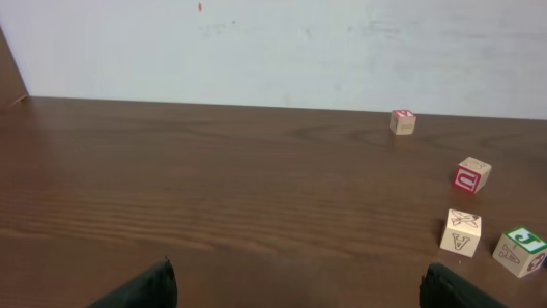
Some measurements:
the pale block at (461,234) approach-axis distance ahead of gripper = 0.18 meters.
the red-faced cube at (473,171) horizontal side vs hand = Right.
measured fingertip distance to the green-faced cube at (521,249) = 0.28 meters.
required lateral move for the pale block at (461,234) = Right.
the red-faced cube at (473,171) z distance from camera = 0.39 meters.
